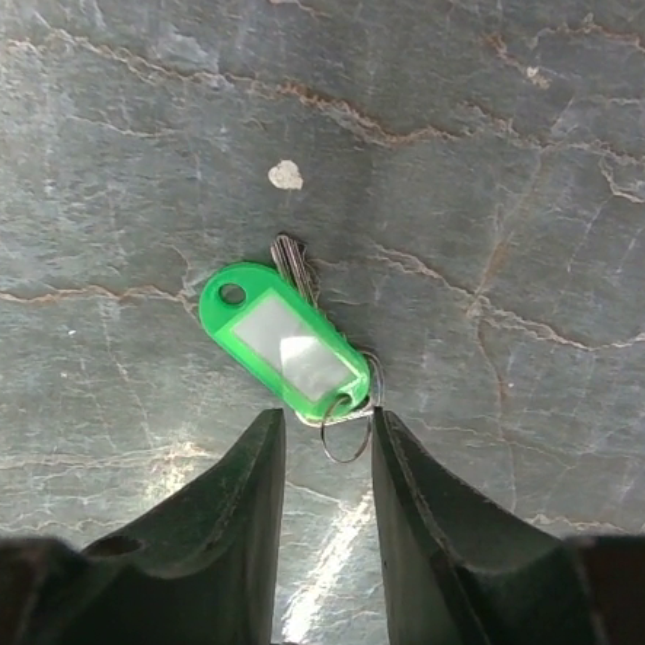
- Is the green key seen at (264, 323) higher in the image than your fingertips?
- yes
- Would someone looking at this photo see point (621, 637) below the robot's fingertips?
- yes
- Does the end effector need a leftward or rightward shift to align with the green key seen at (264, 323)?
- left
